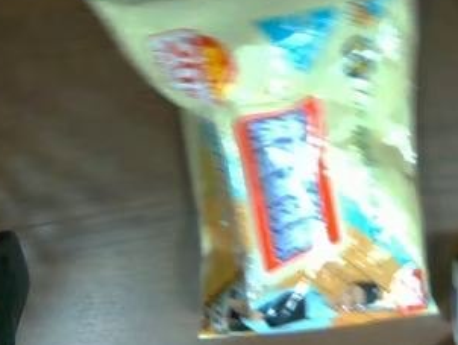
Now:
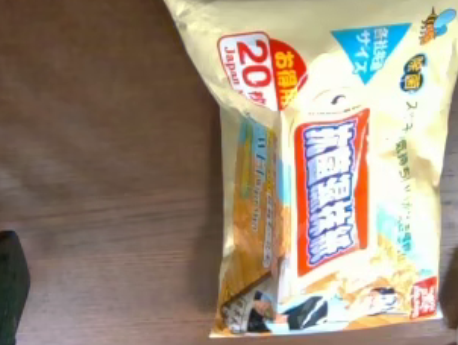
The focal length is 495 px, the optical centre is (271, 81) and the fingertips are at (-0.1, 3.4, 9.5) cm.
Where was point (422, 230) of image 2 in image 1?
[396, 219]
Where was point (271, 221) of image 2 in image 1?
[233, 217]
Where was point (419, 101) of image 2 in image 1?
[369, 85]
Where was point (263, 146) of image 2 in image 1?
[216, 143]
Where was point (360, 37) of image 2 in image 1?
[285, 24]
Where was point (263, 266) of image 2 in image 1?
[234, 264]
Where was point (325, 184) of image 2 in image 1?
[279, 177]
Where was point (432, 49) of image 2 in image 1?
[370, 30]
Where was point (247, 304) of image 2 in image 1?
[225, 303]
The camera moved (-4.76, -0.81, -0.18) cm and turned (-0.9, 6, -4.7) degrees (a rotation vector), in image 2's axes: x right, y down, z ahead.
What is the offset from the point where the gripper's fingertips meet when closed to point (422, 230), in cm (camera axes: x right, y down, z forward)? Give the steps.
In image 1: (396, 219)
Lens distortion: small
With the camera's turn undone = (396, 219) rotated by (0.9, -6, 4.7) degrees = (331, 216)
Shift in x = 331 - 422 = -91 px
Pixels from centre = 331 - 271 = 60 px
Depth = (focal length * move right - pixels from centre * move ahead) / shift = (495 * (-4.76) - 60 * (-0.18)) / (-91) = (-2356.2 - (-10.8)) / (-91) = -2345.4 / (-91) = 25.8 cm
Right of the camera = (x - centre x) * depth / focal length = (422 - 271) * 25.8 / 495 = 7.9 cm
Down from the camera = (y - centre y) * depth / focal length = (230 - 81) * 25.8 / 495 = 7.8 cm
From the fingertips = (right, down, depth) - fingertips = (7.9, 7.8, 25.8) - (-0.1, 3.4, 9.5) = (8.0, 4.4, 16.3) cm
Between the fingers? no
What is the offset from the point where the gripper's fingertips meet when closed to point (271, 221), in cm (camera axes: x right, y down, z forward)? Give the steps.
In image 1: (233, 217)
Lens distortion: small
With the camera's turn undone = (233, 217) rotated by (0.9, -6, 4.7) degrees = (170, 205)
Shift in x = 170 - 271 = -101 px
Pixels from centre = 170 - 271 = -101 px
Depth = (focal length * move right - pixels from centre * move ahead) / shift = (495 * (-4.76) - (-101) * (-0.18)) / (-101) = (-2356.2 - 18.18) / (-101) = -2374.38 / (-101) = 23.5 cm
Right of the camera = (x - centre x) * depth / focal length = (271 - 271) * 23.5 / 495 = 0.0 cm
Down from the camera = (y - centre y) * depth / focal length = (221 - 81) * 23.5 / 495 = 6.6 cm
From the fingertips = (right, down, depth) - fingertips = (0.0, 6.6, 23.5) - (-0.1, 3.4, 9.5) = (0.1, 3.2, 14.0) cm
Between the fingers? no
